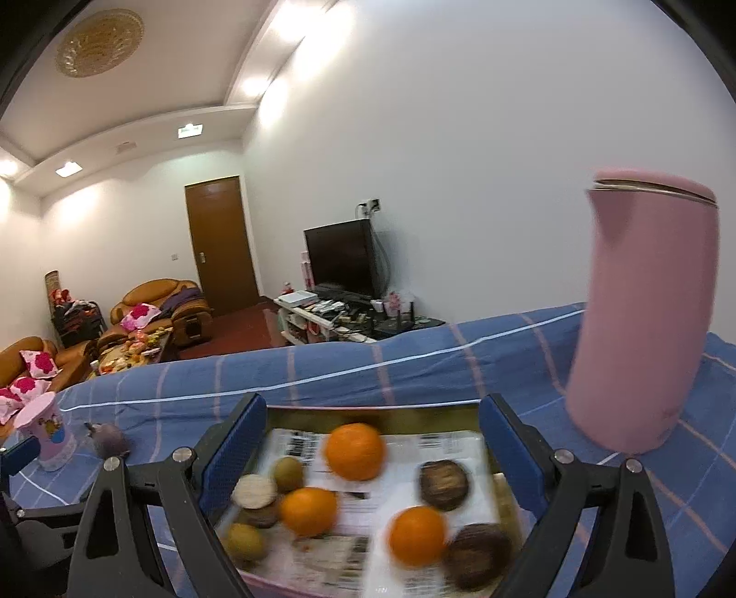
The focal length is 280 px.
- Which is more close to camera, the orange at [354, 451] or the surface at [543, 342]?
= orange at [354, 451]
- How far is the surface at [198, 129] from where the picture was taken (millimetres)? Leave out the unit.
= 2707
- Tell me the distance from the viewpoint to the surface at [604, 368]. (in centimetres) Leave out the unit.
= 16.6
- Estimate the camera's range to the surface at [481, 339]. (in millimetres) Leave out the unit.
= 281
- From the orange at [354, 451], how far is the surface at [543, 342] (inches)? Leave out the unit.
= 9.1
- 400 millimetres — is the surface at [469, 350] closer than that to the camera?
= Yes.
